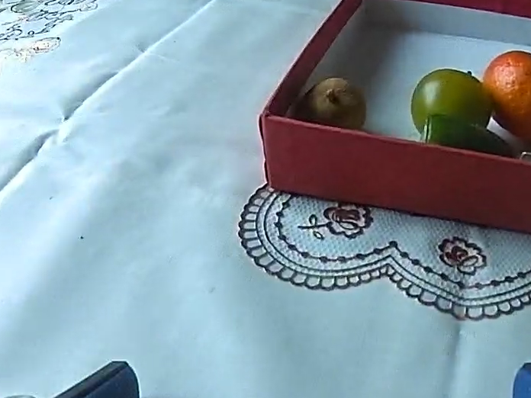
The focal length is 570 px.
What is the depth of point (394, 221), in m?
0.21
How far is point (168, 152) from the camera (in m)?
0.24
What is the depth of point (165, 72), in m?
0.31
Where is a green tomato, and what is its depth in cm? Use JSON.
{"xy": [446, 91], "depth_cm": 22.7}
